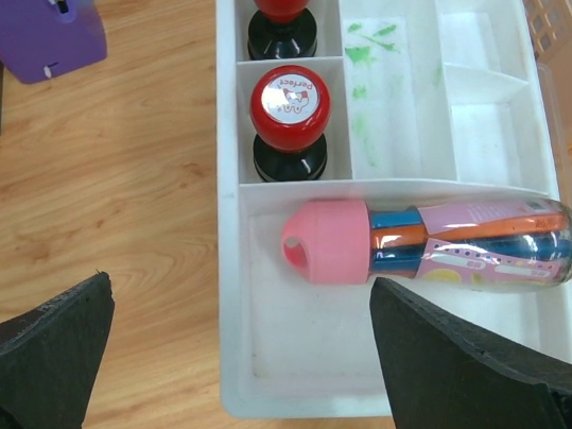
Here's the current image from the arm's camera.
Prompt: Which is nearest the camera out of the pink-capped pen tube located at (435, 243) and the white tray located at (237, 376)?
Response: the white tray

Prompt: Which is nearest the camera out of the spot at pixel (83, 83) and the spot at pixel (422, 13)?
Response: the spot at pixel (422, 13)

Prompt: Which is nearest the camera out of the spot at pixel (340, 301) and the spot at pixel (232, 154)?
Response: the spot at pixel (232, 154)

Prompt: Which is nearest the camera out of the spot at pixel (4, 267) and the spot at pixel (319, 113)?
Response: the spot at pixel (319, 113)

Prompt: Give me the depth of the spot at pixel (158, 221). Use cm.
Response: 46.7 cm

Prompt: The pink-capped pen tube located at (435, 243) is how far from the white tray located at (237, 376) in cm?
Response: 10.8 cm

